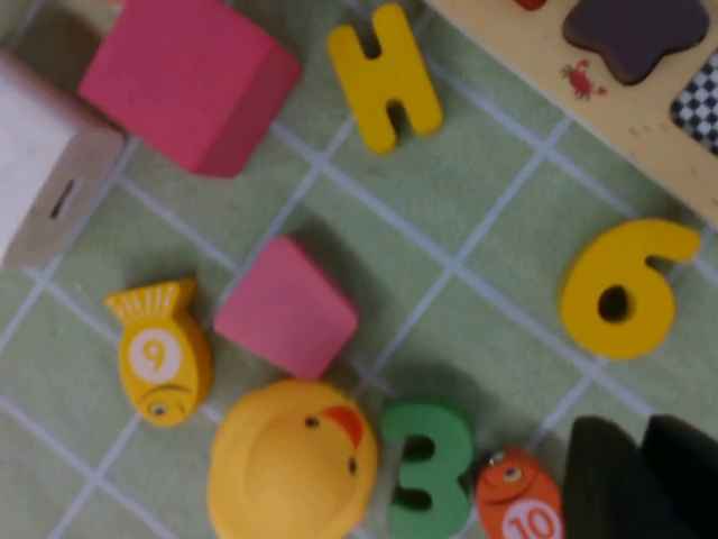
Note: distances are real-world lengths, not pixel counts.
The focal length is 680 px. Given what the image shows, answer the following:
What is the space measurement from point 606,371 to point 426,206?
7.3 centimetres

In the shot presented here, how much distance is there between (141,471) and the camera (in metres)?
0.228

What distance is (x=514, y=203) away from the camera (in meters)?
0.198

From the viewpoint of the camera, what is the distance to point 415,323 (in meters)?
0.206

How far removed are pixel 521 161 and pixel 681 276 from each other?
0.058 meters

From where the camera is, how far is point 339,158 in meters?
0.202

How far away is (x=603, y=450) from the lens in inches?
3.88

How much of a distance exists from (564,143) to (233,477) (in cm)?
13.4

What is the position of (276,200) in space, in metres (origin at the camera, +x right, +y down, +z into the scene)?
(-0.022, -0.023, 0.206)

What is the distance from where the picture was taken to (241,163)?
200mm

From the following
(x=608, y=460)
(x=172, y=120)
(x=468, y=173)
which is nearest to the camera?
(x=608, y=460)

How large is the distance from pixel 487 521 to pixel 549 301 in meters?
0.069

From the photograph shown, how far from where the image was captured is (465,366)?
208 mm

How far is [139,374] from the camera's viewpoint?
20.7 cm

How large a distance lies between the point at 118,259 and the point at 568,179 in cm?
14.0

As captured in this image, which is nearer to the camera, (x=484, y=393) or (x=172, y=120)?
(x=172, y=120)

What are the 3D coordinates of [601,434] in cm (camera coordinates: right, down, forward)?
(3.9, 2.4, 10.5)

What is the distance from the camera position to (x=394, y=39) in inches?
7.22

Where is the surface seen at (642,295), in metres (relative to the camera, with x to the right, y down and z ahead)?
(0.078, 0.005, 0.181)

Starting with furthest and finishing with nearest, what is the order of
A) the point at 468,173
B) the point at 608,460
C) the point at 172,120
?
the point at 468,173 > the point at 172,120 > the point at 608,460

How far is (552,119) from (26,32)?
16.1cm

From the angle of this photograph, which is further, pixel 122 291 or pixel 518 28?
pixel 122 291
